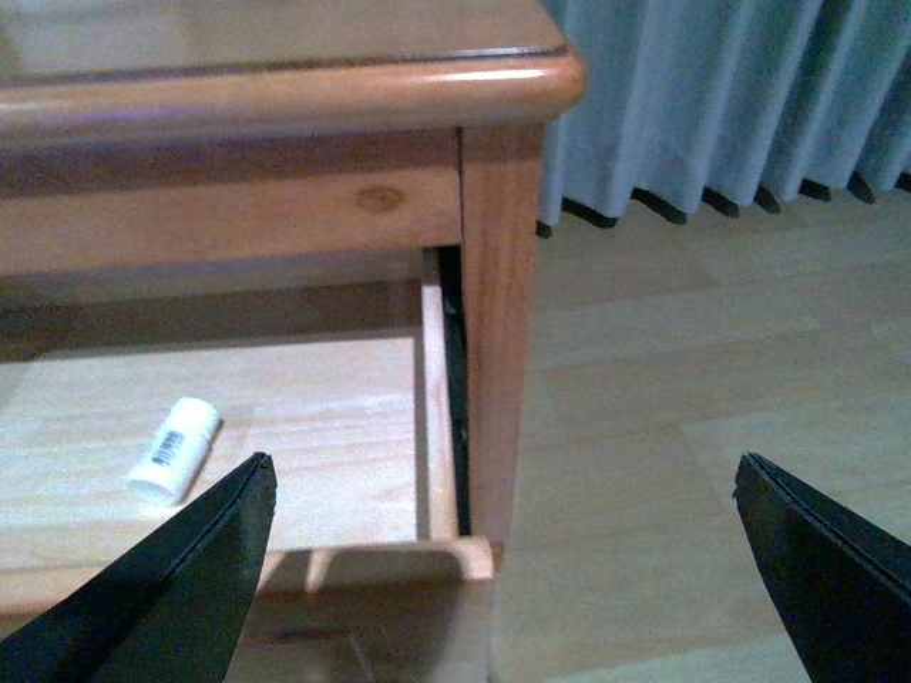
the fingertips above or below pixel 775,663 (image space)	above
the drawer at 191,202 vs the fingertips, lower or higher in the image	higher
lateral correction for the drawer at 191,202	left
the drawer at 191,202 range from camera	27 cm
